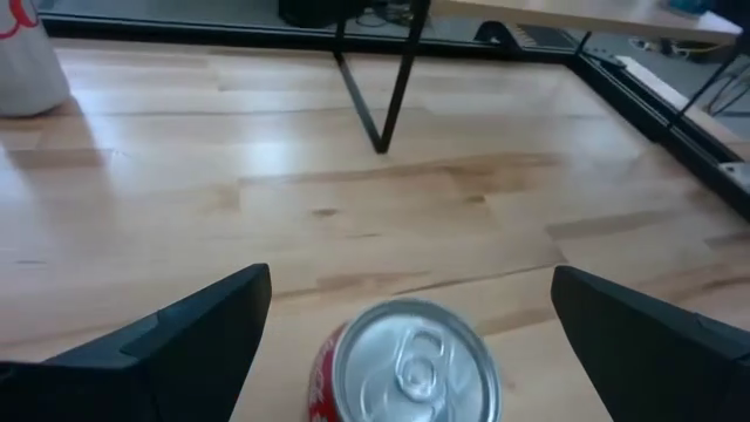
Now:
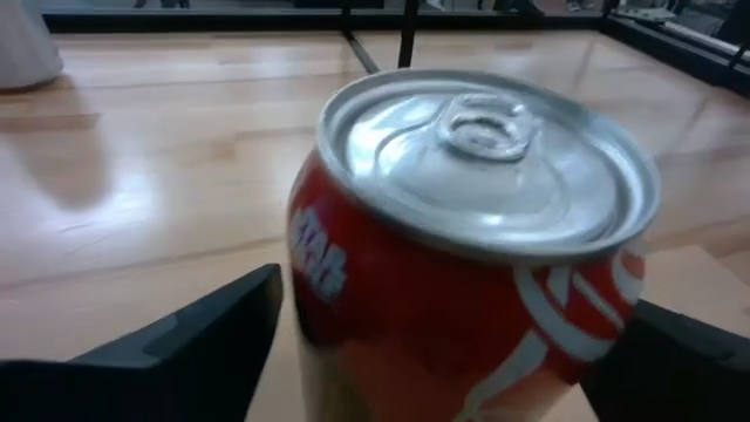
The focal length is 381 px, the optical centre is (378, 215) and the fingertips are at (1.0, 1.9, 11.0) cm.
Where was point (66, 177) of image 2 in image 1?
[81, 225]
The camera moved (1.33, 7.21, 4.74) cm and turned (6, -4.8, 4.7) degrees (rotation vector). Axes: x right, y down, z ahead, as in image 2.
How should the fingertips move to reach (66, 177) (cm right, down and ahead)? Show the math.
In image 1: (81, 225)
Lens distortion: small
With the camera's turn undone = (81, 225) rotated by (-6, 4.8, -4.7) degrees = (130, 285)
Disparity in y = 285 - 177 = 108 px
Pixels from centre = 285 - 215 = 70 px
Depth = (focal length × move down - pixels from centre × move ahead) / disparity = (381 × 7.21 - 70 × 4.74) / 108 = (2747.01 - 331.8) / 108 = 2415.21 / 108 = 22.4 cm
Right of the camera ≈ -18.6 cm
Down from the camera ≈ -2.2 cm
Offset = (right, down, depth) - fingertips = (-18.6, -2.2, 22.4) - (1.0, 1.9, 11.0) = (-19.6, -4.1, 11.4) cm
Between the fingers? no
